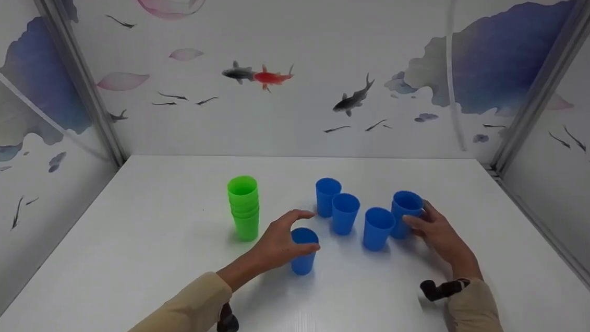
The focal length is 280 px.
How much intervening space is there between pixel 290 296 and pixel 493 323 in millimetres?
327

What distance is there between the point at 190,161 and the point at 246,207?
396 mm

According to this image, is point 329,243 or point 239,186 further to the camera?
point 329,243

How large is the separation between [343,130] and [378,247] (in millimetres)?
364

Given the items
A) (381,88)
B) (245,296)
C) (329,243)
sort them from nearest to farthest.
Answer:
(245,296) → (329,243) → (381,88)

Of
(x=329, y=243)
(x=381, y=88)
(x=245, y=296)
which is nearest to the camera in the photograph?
(x=245, y=296)

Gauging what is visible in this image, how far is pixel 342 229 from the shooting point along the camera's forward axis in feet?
2.108

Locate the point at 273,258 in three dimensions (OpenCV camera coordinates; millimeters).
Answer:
(-36, 150, 456)

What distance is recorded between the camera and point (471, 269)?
0.512 metres

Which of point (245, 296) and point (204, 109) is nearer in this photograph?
point (245, 296)

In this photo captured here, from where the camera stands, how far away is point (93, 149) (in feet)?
2.579

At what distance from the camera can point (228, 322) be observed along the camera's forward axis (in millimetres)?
424

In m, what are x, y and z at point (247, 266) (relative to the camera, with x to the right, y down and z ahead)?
(-0.074, 0.155, 0.436)

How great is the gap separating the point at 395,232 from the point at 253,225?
0.325 metres

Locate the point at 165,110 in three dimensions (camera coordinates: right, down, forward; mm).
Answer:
(-381, -163, 803)

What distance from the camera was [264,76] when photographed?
29.23 inches

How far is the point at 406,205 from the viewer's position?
0.593 meters

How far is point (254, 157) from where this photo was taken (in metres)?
0.887

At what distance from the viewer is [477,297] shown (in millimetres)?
463

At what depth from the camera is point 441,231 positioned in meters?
0.559

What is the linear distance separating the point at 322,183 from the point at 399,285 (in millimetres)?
259

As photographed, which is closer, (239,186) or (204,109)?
(239,186)

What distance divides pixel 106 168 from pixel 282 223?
0.646 m
